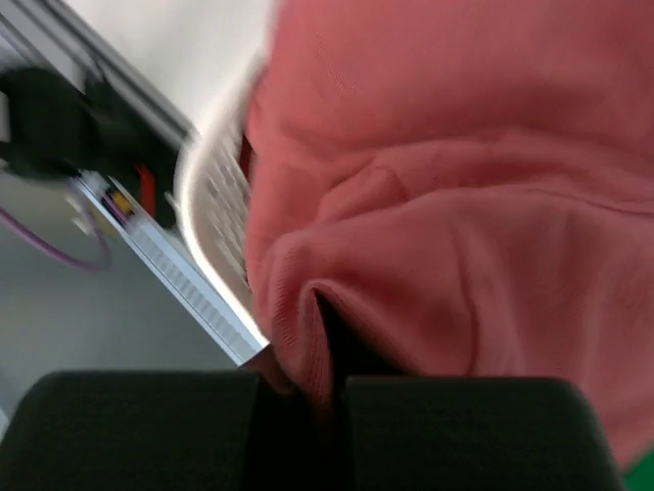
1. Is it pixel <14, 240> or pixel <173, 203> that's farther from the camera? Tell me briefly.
Pixel <14, 240> is the farther one.
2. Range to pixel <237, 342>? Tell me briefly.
About 39.3cm from the camera.
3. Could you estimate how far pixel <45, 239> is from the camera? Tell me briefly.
Its depth is about 49.1cm.
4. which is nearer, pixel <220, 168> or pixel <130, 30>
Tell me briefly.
It's pixel <220, 168>.
